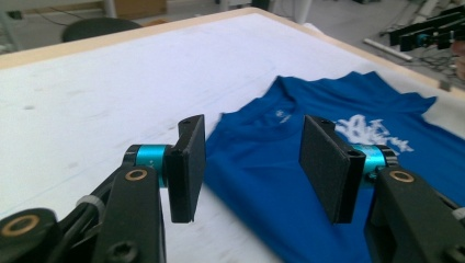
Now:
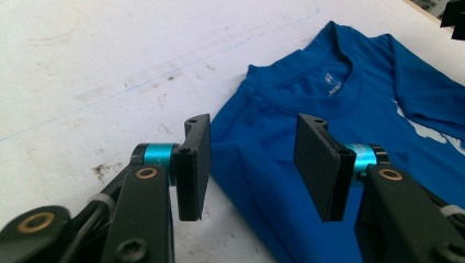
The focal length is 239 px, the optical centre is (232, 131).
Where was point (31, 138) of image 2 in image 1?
[92, 171]
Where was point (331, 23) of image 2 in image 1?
[278, 77]
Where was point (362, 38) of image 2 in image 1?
[303, 83]
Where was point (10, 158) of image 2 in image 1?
[83, 183]
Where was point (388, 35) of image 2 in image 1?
[325, 78]
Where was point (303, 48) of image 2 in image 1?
[261, 96]
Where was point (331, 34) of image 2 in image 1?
[280, 84]
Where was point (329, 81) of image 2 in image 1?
[279, 115]
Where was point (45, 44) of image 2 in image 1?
[93, 119]
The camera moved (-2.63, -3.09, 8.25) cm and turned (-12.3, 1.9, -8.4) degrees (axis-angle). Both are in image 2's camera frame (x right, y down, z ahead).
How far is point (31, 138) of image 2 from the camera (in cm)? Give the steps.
Match in image 1: (92, 171)
Lens distortion: small
Corrected for the turn = (92, 171) rotated by (12.3, -1.9, 8.4) degrees = (81, 98)
Shift in x = 81 - 31 = 50 px
Pixels from centre = 81 - 232 = -151 px
Depth = (focal length × move right - pixels from centre × move ahead) / shift = (239 × (-2.63) - (-151) × 8.25) / 50 = (-628.57 - (-1245.75)) / 50 = 617.18 / 50 = 12.3 cm
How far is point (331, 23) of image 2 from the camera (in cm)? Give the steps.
Match in image 1: (278, 77)
Lens distortion: small
Corrected for the turn = (278, 77) rotated by (12.3, -1.9, 8.4) degrees = (285, 28)
Shift in x = 285 - 331 = -46 px
Pixels from centre = 285 - 232 = 53 px
Depth = (focal length × move right - pixels from centre × move ahead) / shift = (239 × (-2.63) - 53 × 8.25) / (-46) = (-628.57 - 437.25) / (-46) = -1065.82 / (-46) = 23.2 cm
